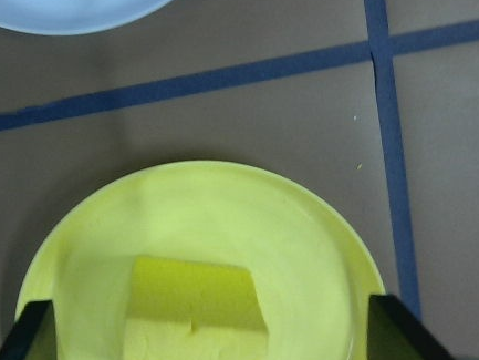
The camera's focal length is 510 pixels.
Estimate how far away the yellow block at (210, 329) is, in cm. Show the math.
Actual size: about 6.3 cm
Edges: (126, 322), (267, 334)
Size in pixels = sqrt((267 - 126)^2 + (334 - 322)^2) = 142 px
Distance = focal length * actual size / size in pixels = 510 * 6.3 / 142 = 22.6 cm
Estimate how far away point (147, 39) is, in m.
0.262
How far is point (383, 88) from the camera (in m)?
0.270
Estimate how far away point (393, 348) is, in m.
0.128
